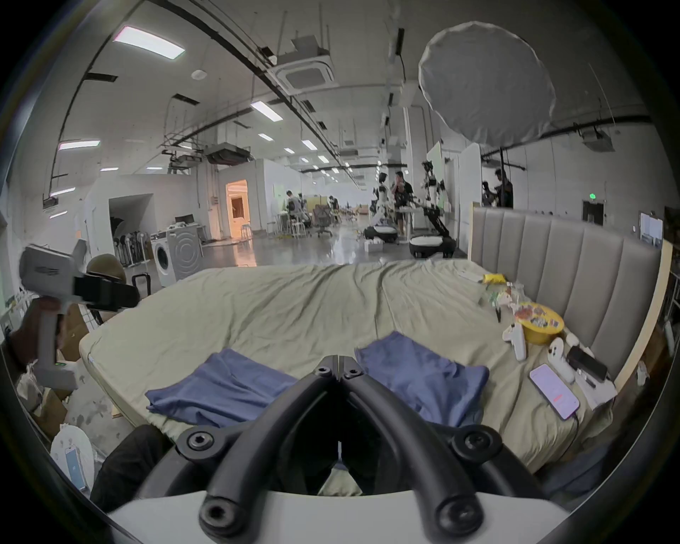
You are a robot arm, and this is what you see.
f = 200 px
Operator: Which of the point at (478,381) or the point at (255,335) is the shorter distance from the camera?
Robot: Going with the point at (478,381).
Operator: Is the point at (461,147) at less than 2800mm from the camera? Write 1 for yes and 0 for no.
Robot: 0
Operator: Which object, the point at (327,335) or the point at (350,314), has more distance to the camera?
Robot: The point at (350,314) lies farther out.
